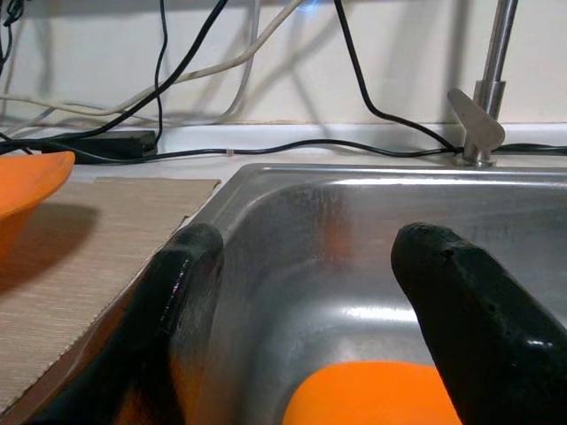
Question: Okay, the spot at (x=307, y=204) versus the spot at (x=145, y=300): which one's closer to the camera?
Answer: The spot at (x=145, y=300)

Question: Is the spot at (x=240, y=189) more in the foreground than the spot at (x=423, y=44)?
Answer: Yes

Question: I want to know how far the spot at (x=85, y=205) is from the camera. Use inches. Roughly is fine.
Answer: 12 inches

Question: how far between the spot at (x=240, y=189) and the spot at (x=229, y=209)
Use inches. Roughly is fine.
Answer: 2 inches

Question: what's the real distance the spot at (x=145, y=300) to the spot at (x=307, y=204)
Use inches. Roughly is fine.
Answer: 12 inches

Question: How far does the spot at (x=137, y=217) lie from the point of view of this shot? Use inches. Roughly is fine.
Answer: 11 inches

